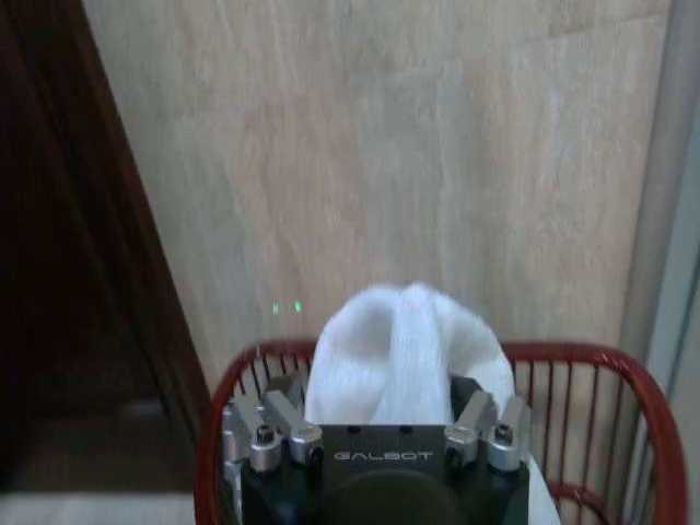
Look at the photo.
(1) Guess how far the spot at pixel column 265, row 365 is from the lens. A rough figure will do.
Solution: 41 cm
